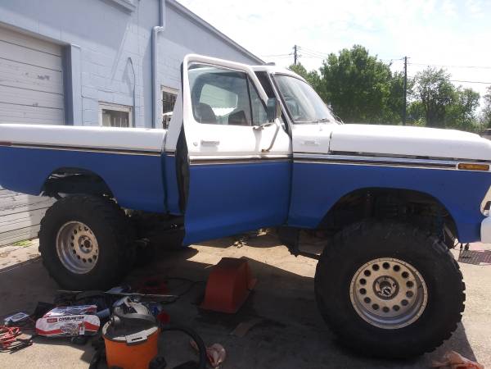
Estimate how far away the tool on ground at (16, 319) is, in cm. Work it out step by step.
Edges: (2, 323), (30, 315)
Physical size ≈ 24.7 cm
Size in the image = √((30 − 2)² + (323 − 315)²) = 29 px
Focal length ≈ 410 px
Distance = focal length × physical size / size in the image = 410 × 24.7 / 29 = 349.2 cm
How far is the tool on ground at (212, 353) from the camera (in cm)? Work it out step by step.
Edges: (192, 340), (218, 368)
Physical size ≈ 28.7 cm
Size in the image = √((218 − 192)² + (368 − 340)²) = 38 px
Distance = focal length × physical size / size in the image = 410 × 28.7 / 38 = 309.7 cm
